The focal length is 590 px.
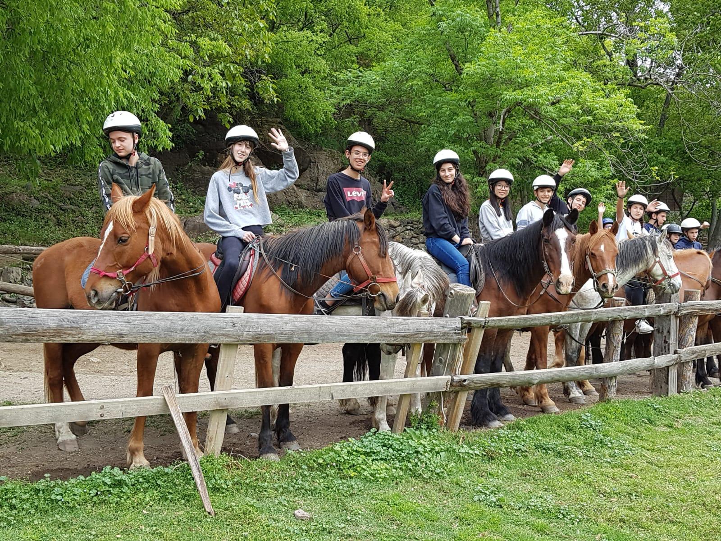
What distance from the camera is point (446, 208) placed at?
6.76 metres

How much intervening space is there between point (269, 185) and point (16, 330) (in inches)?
116

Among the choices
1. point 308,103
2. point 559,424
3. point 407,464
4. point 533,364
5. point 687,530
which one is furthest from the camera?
point 308,103

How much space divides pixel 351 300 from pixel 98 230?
12.0 metres

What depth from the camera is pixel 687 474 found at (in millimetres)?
4844

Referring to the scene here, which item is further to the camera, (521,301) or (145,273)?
(521,301)

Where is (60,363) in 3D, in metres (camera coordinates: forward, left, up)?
(5.28, 2.71, -0.84)

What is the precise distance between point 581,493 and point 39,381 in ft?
22.7

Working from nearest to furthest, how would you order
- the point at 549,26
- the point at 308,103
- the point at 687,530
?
the point at 687,530 → the point at 549,26 → the point at 308,103

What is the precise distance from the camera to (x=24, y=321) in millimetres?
3361

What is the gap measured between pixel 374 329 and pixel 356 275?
504 millimetres

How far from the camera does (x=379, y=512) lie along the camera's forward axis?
3812mm

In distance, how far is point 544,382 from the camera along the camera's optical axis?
6219 millimetres

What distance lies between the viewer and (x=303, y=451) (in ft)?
15.4

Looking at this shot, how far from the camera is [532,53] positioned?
15094 mm

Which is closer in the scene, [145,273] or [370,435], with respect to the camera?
[145,273]

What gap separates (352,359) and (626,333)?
5441 mm

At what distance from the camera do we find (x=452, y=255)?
260 inches

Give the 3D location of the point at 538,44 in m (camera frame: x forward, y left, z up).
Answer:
(15.63, -4.76, 6.03)

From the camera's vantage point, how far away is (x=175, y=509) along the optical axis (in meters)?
3.64

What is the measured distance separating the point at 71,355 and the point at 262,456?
83.1 inches

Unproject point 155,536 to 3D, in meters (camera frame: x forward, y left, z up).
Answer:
(3.29, 1.16, -1.50)

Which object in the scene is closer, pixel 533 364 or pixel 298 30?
pixel 533 364
